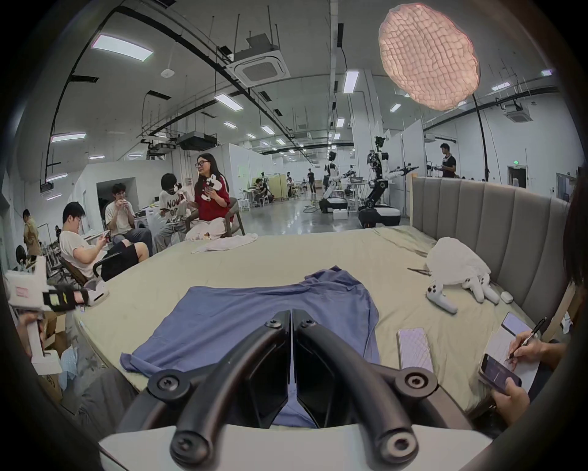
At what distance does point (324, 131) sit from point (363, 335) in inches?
341.65

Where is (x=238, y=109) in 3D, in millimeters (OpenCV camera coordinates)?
(-1717, -3873, 4234)

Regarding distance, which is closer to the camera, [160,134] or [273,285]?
[273,285]

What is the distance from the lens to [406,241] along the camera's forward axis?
2.748 ft

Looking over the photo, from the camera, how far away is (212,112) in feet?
18.997

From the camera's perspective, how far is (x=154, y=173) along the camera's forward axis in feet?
18.858

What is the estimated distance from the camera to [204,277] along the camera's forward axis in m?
0.704

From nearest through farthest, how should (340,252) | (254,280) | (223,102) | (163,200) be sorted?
1. (254,280)
2. (340,252)
3. (163,200)
4. (223,102)

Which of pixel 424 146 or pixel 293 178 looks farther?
pixel 293 178

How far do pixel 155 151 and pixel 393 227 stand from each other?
8.935m

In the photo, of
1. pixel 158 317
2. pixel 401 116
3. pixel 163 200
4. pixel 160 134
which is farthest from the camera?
pixel 401 116

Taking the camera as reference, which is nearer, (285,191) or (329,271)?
(329,271)

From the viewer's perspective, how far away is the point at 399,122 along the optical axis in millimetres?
5712

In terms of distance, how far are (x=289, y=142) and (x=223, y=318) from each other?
8.369 meters

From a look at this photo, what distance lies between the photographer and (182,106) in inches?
187.95

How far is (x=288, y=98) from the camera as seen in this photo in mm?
5927

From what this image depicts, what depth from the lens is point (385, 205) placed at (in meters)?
2.754

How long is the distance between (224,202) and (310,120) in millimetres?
7624

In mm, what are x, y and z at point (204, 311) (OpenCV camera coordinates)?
(-291, 244, 485)

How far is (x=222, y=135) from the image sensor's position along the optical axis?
6.858m

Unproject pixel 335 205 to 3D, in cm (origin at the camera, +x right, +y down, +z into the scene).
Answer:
(99.0, -72.0, 406.9)

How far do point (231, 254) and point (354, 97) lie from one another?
689.3cm

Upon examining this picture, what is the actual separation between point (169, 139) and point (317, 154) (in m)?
6.637
